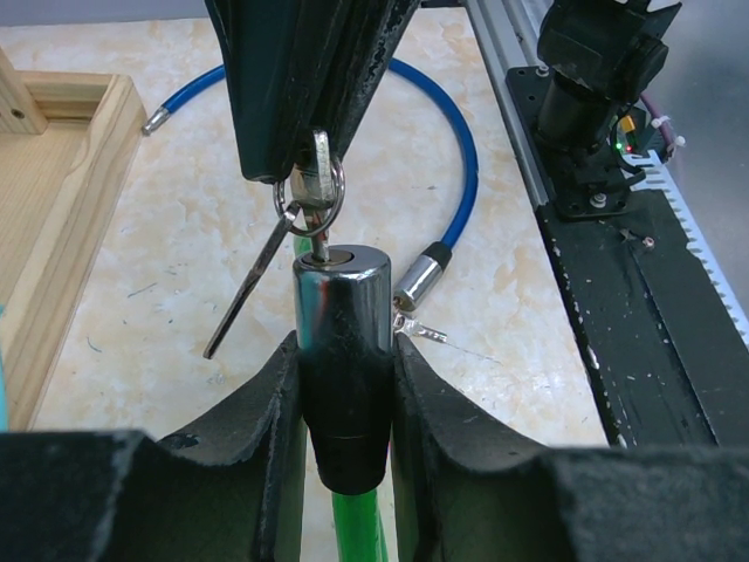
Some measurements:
Q: Longest visible extent of the cylinder seen at (343, 305)?
a) 2.9 cm
b) 12.1 cm
c) 5.9 cm
A: c)
Q: camera to the key seen at (212, 345) distance pls
a) 67.2 cm
b) 20.9 cm
c) 120.3 cm
d) 37.5 cm
A: d)
Q: Let's figure out how wide the cylinder seen at (343, 305) is.
a) 4.4 cm
b) 1.0 cm
c) 2.0 cm
d) 9.4 cm
A: c)
